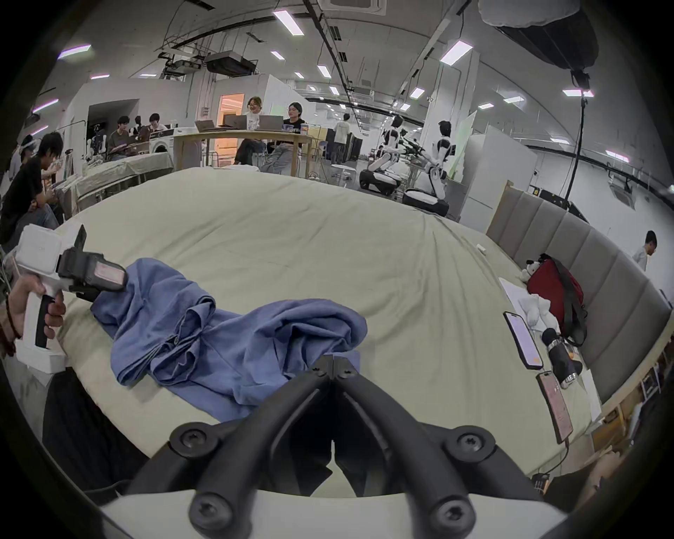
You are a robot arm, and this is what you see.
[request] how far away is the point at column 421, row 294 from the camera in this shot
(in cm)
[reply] about 36.4 cm
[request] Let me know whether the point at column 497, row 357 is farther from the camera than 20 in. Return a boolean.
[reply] false
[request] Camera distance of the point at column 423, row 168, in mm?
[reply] about 3025 mm
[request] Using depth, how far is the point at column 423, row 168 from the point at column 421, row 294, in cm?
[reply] about 350.5 cm
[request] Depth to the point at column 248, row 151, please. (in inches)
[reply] about 88.0 in
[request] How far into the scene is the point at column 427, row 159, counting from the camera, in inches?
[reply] about 91.2 in
